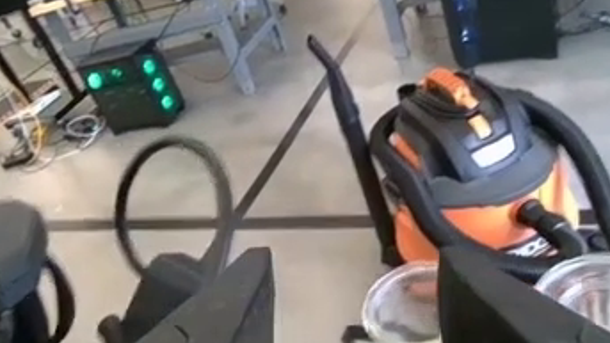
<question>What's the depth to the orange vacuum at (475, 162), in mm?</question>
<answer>1362 millimeters or so.</answer>
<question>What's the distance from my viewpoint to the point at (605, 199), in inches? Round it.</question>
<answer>Depth: 50 inches.</answer>
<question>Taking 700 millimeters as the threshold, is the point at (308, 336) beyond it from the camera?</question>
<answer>Yes.</answer>
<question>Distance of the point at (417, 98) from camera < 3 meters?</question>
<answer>Yes.</answer>
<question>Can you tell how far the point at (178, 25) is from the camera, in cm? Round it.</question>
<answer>Depth: 327 centimeters.</answer>
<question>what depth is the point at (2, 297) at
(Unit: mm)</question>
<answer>Approximately 218 millimeters.</answer>
